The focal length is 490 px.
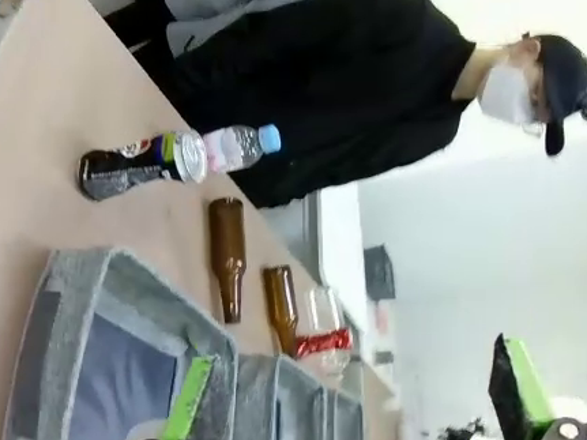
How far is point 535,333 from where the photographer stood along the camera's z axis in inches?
133.12

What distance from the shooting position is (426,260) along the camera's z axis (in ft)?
11.04

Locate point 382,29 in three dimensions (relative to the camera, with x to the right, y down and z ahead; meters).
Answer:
(0.164, -0.349, 0.850)

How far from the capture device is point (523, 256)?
3.25 meters

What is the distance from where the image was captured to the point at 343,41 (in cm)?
86.2

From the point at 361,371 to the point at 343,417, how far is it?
0.92 m

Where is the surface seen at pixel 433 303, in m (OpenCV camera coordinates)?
(1.117, 0.654, 3.779)

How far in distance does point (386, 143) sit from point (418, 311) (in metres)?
3.07

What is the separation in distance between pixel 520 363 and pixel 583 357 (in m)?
3.83

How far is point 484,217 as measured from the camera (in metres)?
2.87

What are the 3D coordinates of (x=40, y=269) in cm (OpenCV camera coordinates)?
(-23.8, 4.6, 42.1)

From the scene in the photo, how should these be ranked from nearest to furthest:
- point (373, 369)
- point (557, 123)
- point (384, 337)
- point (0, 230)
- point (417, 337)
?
1. point (0, 230)
2. point (557, 123)
3. point (373, 369)
4. point (384, 337)
5. point (417, 337)

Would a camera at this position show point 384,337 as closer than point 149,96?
No

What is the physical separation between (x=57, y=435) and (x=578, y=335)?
3.82 m

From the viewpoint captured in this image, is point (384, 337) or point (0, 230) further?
point (384, 337)

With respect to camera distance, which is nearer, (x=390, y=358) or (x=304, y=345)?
(x=304, y=345)

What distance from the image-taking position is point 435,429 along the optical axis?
3.32 meters

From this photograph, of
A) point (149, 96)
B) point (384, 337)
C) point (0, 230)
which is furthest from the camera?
point (384, 337)

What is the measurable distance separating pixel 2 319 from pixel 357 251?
163.9 cm

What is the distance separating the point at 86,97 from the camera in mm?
527

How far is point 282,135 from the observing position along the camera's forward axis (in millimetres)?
934

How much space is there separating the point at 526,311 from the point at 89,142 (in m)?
3.67

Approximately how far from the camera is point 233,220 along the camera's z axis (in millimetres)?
766
